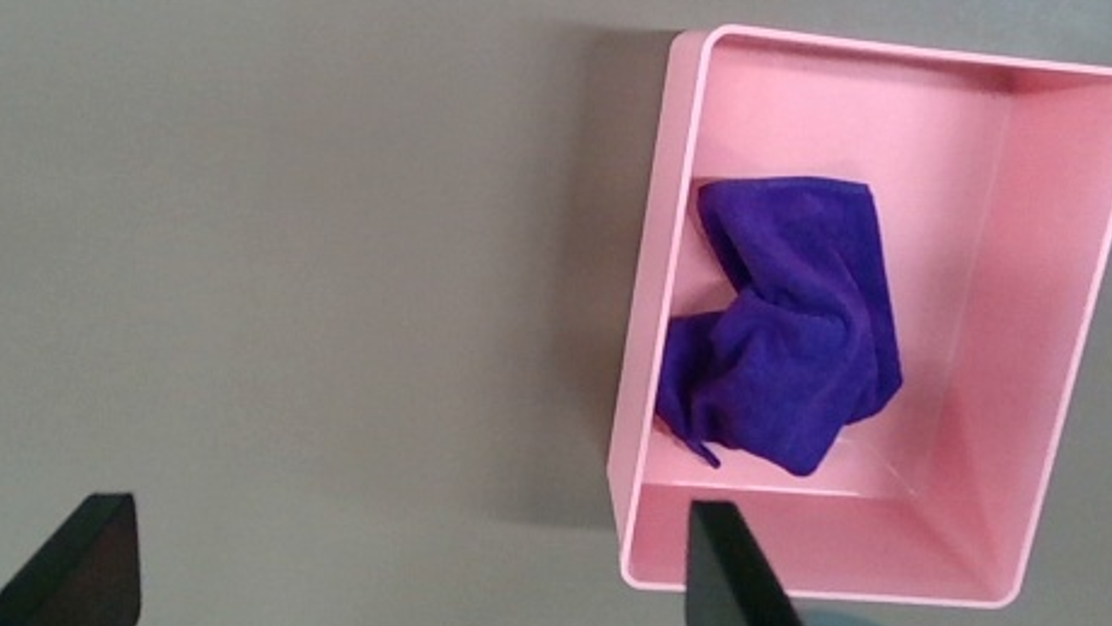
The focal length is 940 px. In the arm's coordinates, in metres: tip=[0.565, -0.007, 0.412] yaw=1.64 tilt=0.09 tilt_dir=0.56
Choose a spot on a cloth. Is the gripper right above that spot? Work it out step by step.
Cloth: pixel (765, 375)
Where the gripper would land: (430, 146)
Offset right in the picture ≈ 0.199 m
Offset up in the picture ≈ -0.136 m
Picture right, in the arm's axes = (cos(yaw), sin(yaw)) = (cos(1.64), sin(1.64)) = (-0.069, 0.998)
Picture up, in the arm's axes = (-sin(yaw), cos(yaw)) = (-0.998, -0.069)
Move = offset right × picture right + offset up × picture up = 0.199 × (-0.069, 0.998) + (-0.136) × (-0.998, -0.069) = (0.122, 0.208) m
Target = tip + move = (0.565, -0.007) + (0.122, 0.208) = (0.687, 0.201) m
Length of the move = √(0.122² + 0.208²) = 0.241 m
Lined up (within 0.02 m)? 0.241 ≥ 0.02, so no
